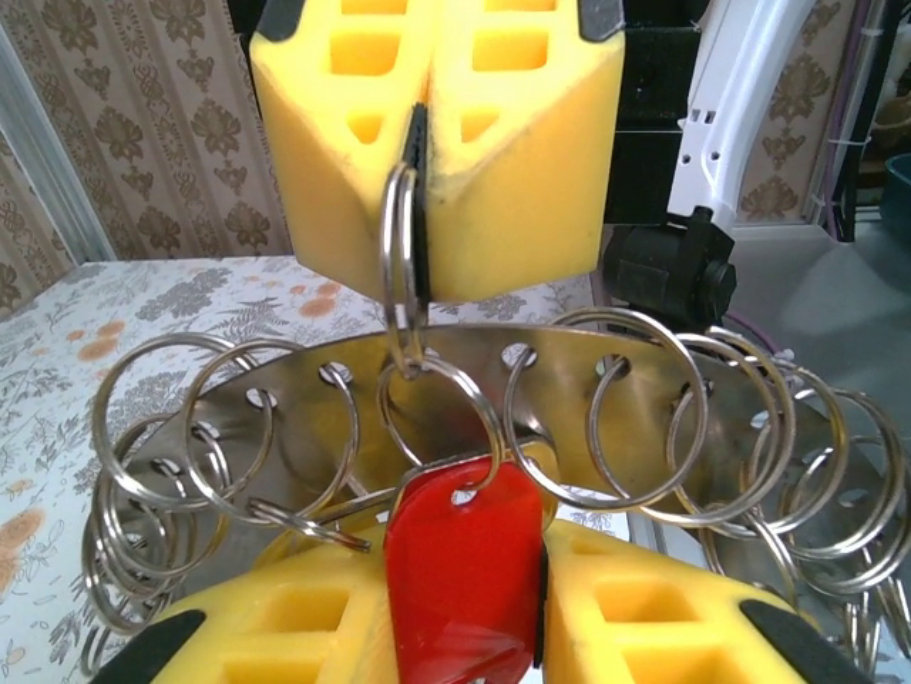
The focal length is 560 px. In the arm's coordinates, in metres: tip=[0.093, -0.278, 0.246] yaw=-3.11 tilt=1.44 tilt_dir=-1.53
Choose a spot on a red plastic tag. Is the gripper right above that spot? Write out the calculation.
Red plastic tag: at (463, 562)
Going straight down, the gripper lands at: (471, 546)
Gap right in the image ≈ 0.001 m
Gap up in the image ≈ -0.014 m
Image right, in the arm's axes = (cos(yaw), sin(yaw)) = (cos(-3.11), sin(-3.11)) = (-1.000, -0.032)
Image up, in the arm's axes = (-sin(yaw), cos(yaw)) = (0.032, -1.000)
Move = gap right × image right + gap up × image up = 0.001 × (-1.000, -0.032) + (-0.014) × (0.032, -1.000) = (-0.001, 0.014) m
Goal = tip + move = (0.093, -0.278) + (-0.001, 0.014) = (0.092, -0.264) m
Length of the move = √((-0.001)² + 0.014²) = 0.014 m
Lined up (within 0.02 m)? 0.014 < 0.02, so yes
